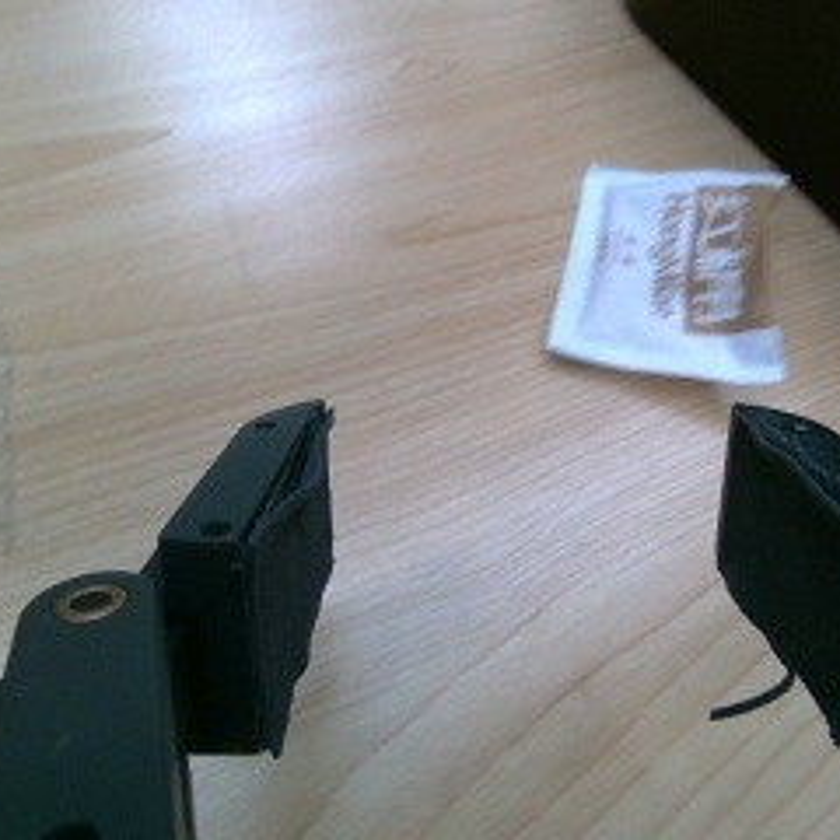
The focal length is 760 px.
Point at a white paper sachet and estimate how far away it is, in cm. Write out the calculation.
Position in the image: (659, 306)
Edges: (564, 270), (763, 278)
Size in pixels = sqrt((763 - 564)^2 + (278 - 270)^2) = 199 px
True size ≈ 4.5 cm
Depth = focal length * true size / size in pixels = 760 * 4.5 / 199 = 17.2 cm
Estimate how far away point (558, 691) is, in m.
0.130
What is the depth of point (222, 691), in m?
0.070
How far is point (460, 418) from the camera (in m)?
0.157
